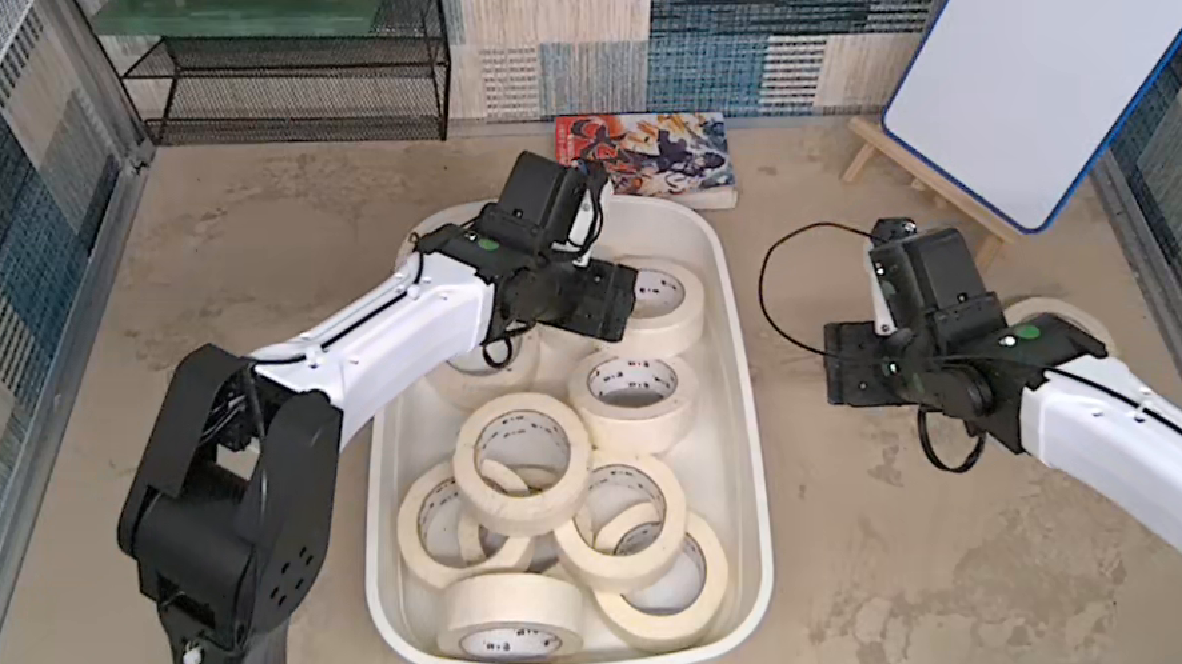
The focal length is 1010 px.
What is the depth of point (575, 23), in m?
1.170
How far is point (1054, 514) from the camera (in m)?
0.924
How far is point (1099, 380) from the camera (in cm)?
58.0
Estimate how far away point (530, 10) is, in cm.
115.7
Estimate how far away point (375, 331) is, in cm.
59.2
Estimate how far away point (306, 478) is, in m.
0.502
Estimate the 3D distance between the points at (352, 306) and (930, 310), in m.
0.385
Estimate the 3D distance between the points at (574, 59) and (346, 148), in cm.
29.5
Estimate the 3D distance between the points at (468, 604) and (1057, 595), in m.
0.507
